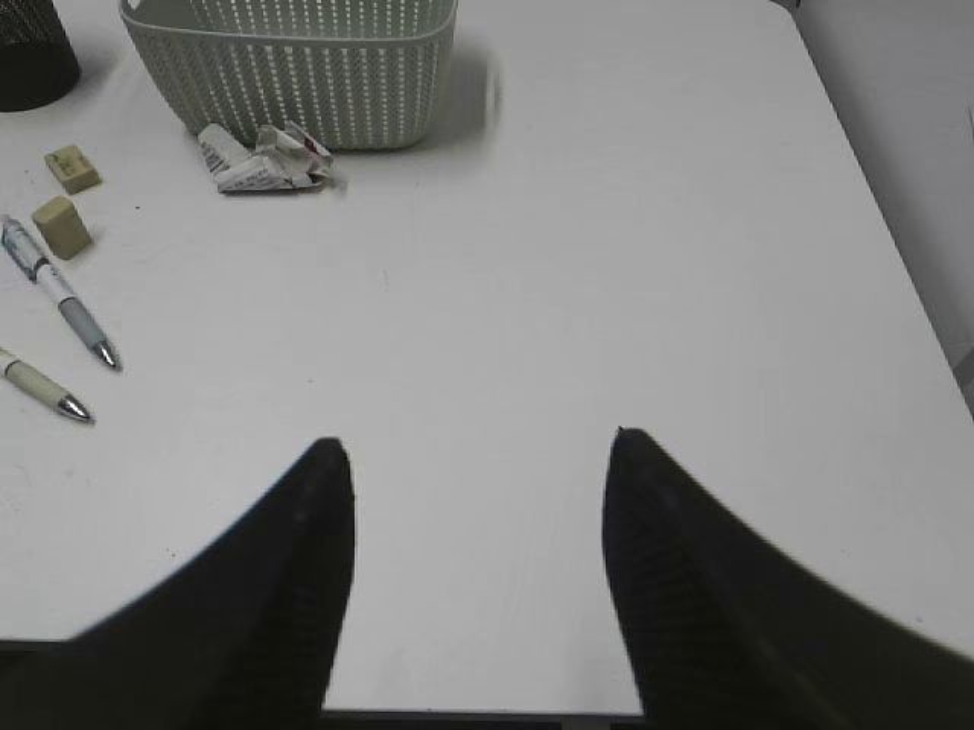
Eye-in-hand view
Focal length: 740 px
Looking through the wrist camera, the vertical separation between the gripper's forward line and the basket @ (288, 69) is 3.2 cm up.
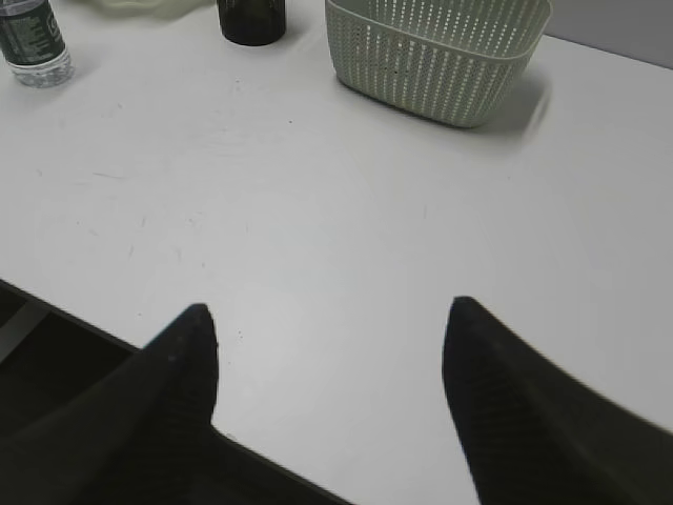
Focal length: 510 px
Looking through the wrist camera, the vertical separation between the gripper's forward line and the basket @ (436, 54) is 2.8 cm up.
